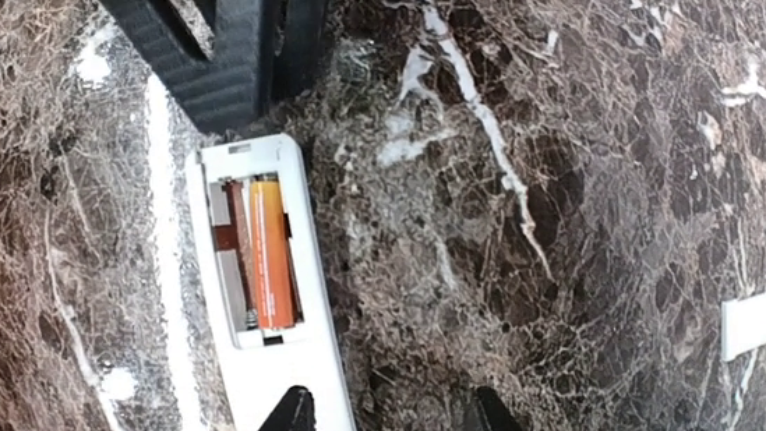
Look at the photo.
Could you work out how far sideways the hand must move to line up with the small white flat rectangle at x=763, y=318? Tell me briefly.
Looks like 16.6 cm to the right.
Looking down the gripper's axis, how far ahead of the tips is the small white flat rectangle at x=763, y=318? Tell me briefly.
5.5 cm in the pointing direction.
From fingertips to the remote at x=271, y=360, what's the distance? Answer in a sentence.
It's 5.0 cm.
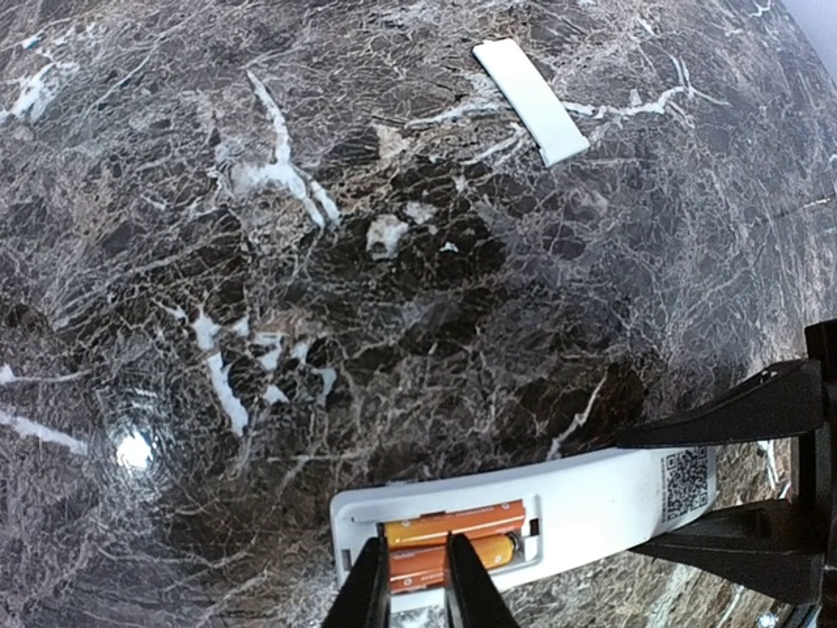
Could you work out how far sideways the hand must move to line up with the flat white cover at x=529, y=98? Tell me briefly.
Looks like 4.8 cm to the right.
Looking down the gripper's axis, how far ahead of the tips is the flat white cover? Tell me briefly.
13.1 cm in the pointing direction.
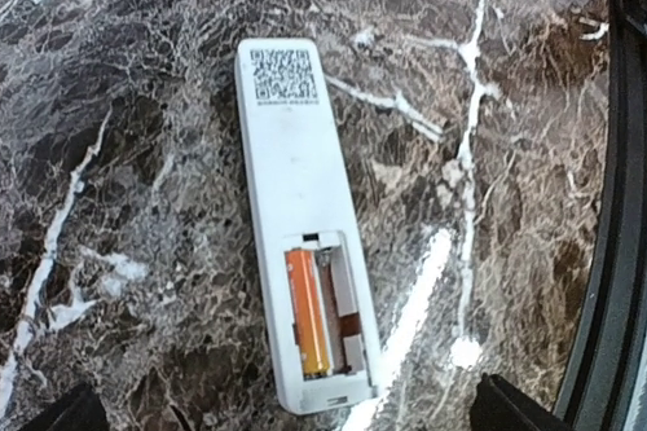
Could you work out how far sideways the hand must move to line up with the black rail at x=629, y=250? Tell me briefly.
Looks like 20.1 cm to the right.
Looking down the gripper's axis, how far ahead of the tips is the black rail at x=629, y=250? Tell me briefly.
10.5 cm in the pointing direction.
